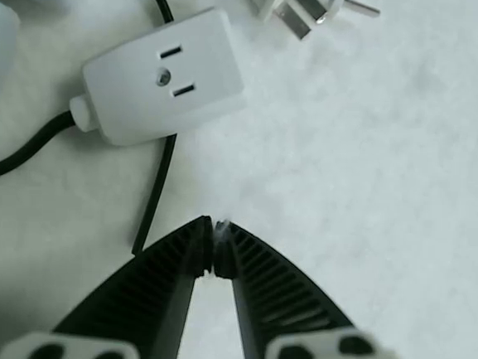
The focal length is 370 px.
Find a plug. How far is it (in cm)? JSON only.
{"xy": [171, 80], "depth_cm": 10.8}
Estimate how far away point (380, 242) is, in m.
0.15
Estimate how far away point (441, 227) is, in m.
0.16
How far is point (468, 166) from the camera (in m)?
0.16
